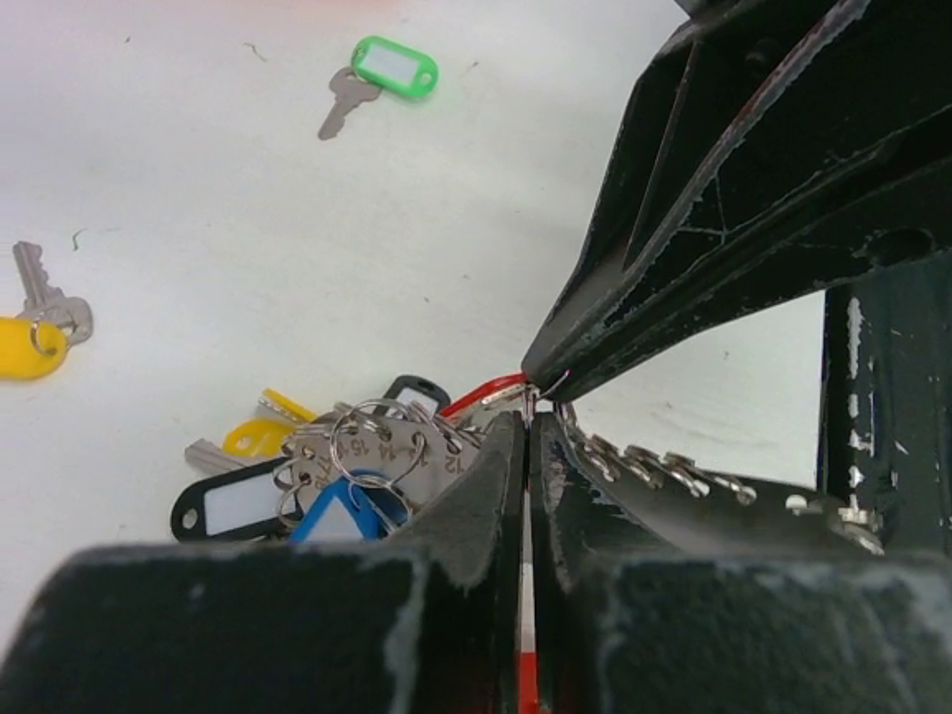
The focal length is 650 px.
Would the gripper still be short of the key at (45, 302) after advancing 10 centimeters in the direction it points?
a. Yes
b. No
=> b. No
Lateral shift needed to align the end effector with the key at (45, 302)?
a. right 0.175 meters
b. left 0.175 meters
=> b. left 0.175 meters
